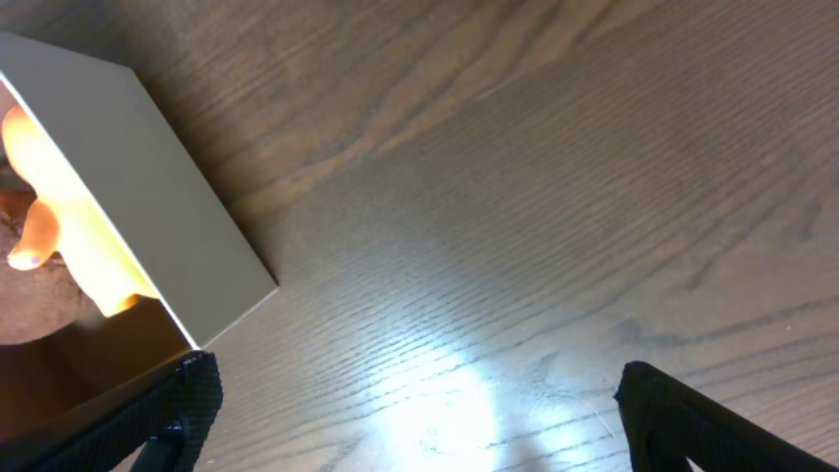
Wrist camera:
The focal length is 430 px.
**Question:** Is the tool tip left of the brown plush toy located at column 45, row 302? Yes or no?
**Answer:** no

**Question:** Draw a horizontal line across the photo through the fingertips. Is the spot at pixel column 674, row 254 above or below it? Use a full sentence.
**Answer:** The spot at pixel column 674, row 254 appears above the fingertips in the photo.

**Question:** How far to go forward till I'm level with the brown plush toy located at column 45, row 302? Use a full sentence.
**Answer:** Ignoring sideways offset, the brown plush toy located at column 45, row 302 is ahead of the fingertips along the gripper's axis by 149 mm.

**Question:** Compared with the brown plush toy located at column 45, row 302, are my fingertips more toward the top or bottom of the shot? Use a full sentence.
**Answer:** The fingertips are nearer the bottom of the shot than the brown plush toy located at column 45, row 302.

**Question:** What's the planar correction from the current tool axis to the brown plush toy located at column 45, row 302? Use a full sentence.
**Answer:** Aligning the claw with the brown plush toy located at column 45, row 302 in the gripper's frame takes 233 mm to the left and 77 mm down.

